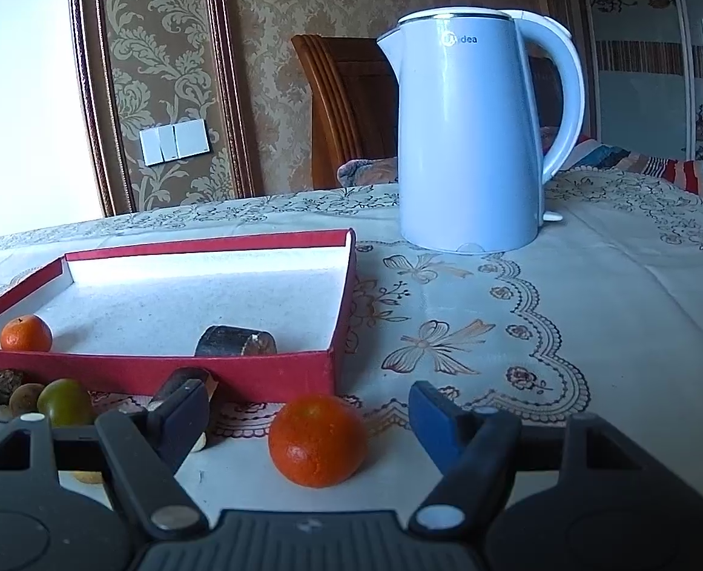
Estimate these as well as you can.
Input: What distance separates the surface at (195, 116) from the camera (inches)? Digits only.
Output: 40.9
Input: Work out how far the surface at (95, 224) is from the camera's viewpoint. Give it in inches. Digits only.
Output: 26.9
Input: How far back from the surface at (364, 503) is the surface at (99, 272) along the optical axis (inches)? Digits only.
Output: 9.8
Input: Please identify which of the surface at (331, 193) and the surface at (266, 171) is nearest the camera.
Output: surface at (331, 193)
